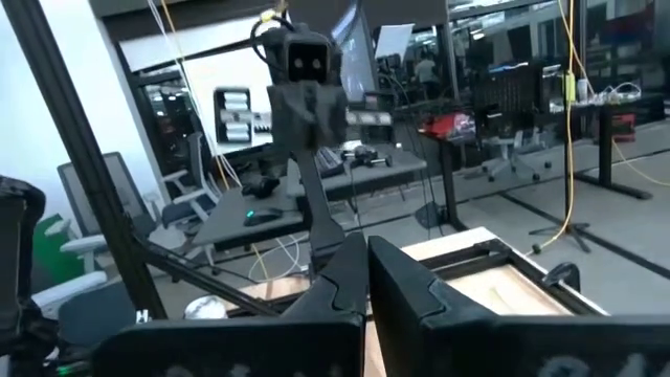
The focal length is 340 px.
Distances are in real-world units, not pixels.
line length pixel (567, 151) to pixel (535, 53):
6.2 ft
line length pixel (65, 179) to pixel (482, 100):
10.2 ft
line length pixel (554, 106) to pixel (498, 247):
6.9 ft
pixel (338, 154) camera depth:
4.5 ft
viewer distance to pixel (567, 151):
7.6 ft
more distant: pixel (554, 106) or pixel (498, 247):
pixel (554, 106)
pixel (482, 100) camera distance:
7.1 ft
